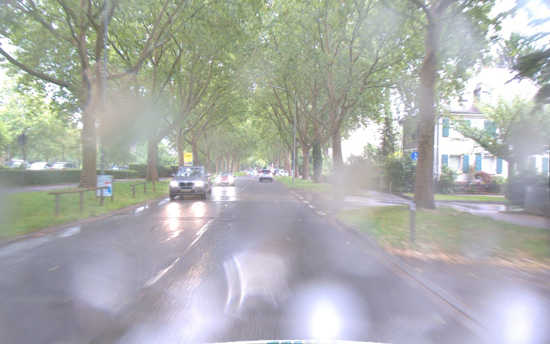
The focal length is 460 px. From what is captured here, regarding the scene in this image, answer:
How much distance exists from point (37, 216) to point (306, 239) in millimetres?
7767

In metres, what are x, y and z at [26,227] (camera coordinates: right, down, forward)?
(-6.00, 1.31, 10.97)

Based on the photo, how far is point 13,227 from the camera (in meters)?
10.7

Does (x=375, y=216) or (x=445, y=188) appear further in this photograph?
(x=445, y=188)

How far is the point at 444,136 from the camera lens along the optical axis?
134 ft

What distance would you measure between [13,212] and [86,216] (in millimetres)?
2110

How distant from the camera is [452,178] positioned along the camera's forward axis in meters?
37.2

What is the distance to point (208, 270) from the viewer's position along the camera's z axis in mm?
6979

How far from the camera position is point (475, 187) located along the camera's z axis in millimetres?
39211

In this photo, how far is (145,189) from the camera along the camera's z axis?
1071 inches

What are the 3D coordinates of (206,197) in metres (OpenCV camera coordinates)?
(-3.82, 1.41, 24.36)

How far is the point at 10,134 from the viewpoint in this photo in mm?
53299

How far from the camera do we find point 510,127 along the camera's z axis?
31.7 meters

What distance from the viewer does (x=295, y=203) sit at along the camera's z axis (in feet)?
68.0

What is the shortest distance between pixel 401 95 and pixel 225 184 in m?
18.3

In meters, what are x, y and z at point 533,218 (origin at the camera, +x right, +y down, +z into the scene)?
(9.79, 1.79, 17.84)

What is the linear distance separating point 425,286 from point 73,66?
121 feet

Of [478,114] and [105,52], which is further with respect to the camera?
[478,114]

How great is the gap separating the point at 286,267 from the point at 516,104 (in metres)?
26.7

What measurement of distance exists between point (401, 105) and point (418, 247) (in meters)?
28.5

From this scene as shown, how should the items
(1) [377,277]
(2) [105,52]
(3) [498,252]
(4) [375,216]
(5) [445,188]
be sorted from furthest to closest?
(5) [445,188] > (2) [105,52] > (4) [375,216] > (3) [498,252] > (1) [377,277]

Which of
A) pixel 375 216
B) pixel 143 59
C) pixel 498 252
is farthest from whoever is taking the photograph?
pixel 143 59

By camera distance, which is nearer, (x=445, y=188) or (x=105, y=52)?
(x=105, y=52)
